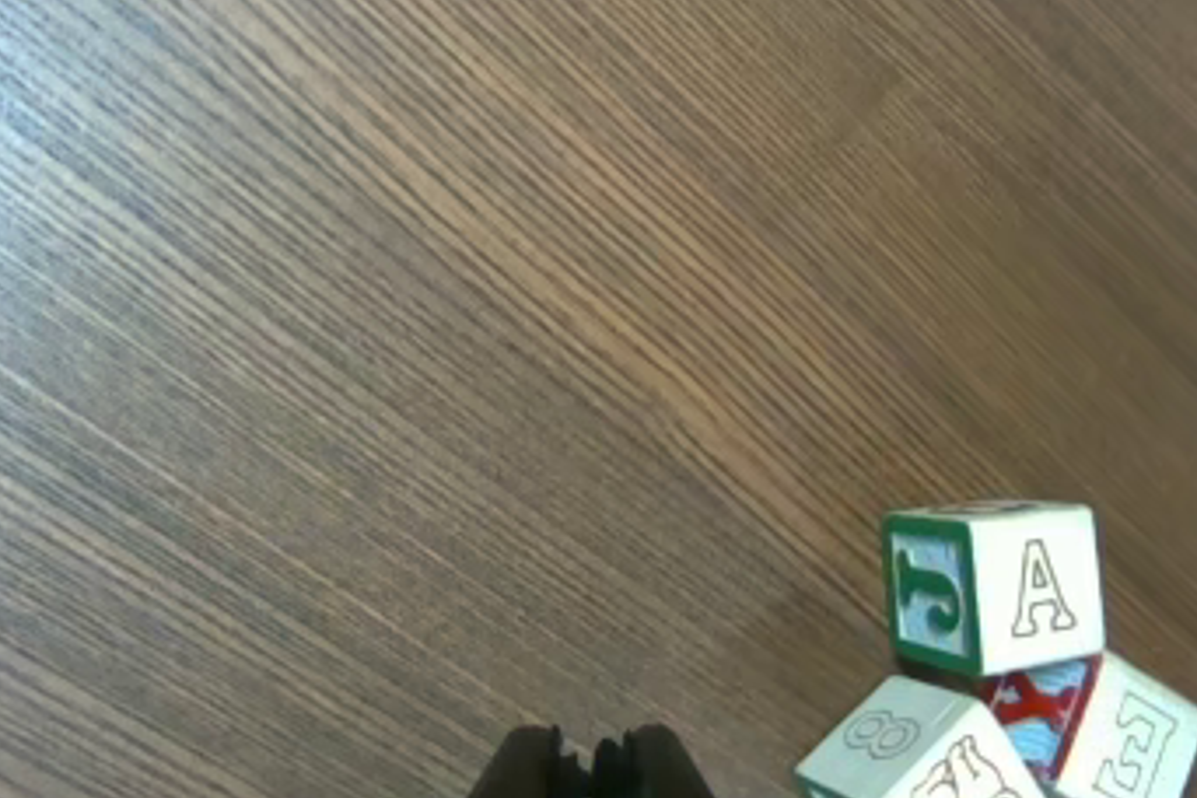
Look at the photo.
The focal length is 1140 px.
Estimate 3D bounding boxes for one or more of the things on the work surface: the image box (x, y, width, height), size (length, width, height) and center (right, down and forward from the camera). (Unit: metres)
white alphabet block: [882, 500, 224, 176]; [0.031, 0.031, 0.031]; [0.077, 0.037, 0.232] m

